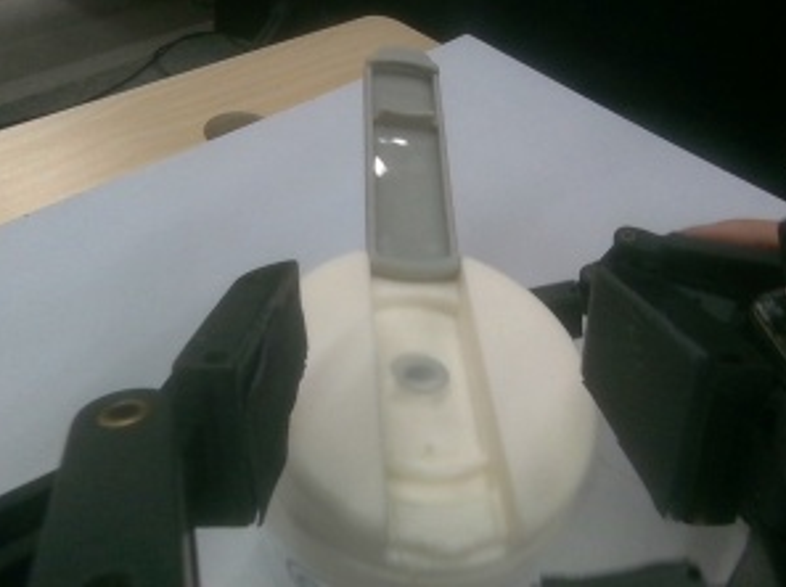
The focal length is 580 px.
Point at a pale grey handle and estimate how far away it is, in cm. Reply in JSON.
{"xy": [411, 226], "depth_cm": 15.8}
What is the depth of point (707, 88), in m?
0.630
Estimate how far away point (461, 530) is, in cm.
10.7
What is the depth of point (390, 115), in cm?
17.5
